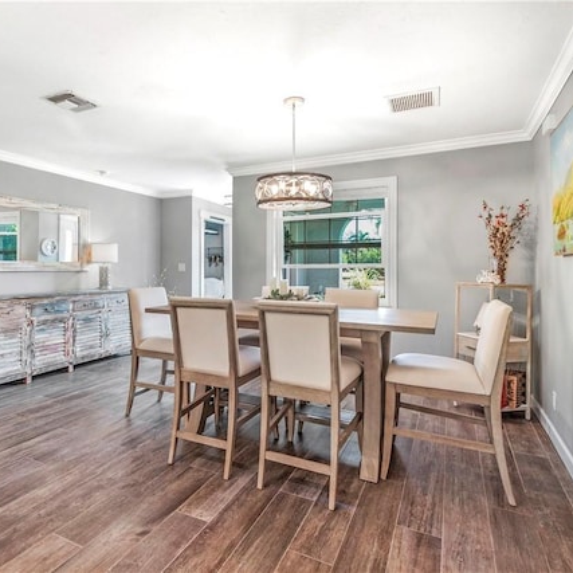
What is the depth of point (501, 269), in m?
3.559
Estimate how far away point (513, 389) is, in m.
3.223
